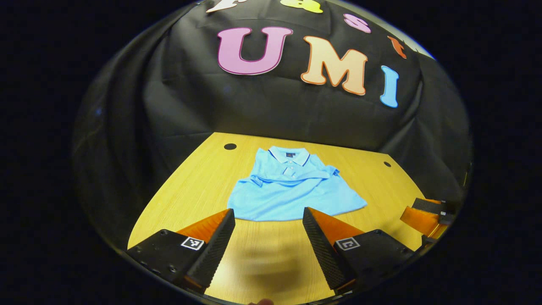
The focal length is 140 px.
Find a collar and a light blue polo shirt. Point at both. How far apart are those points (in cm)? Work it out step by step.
Collar: pixel (277, 151), depth ≈ 51.2 cm
Light blue polo shirt: pixel (290, 183), depth ≈ 37.8 cm
Gap across the image ≈ 11.2 cm
Depth gap = 51.2 - 37.8 = 13.4 cm
Straight-line distance = sqrt(gap across the image^2 + depth gap^2) = sqrt(11.2^2 + 13.4^2) = 17.5 cm
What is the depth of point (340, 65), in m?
0.395
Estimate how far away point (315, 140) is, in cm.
63.0
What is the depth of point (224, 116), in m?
0.573
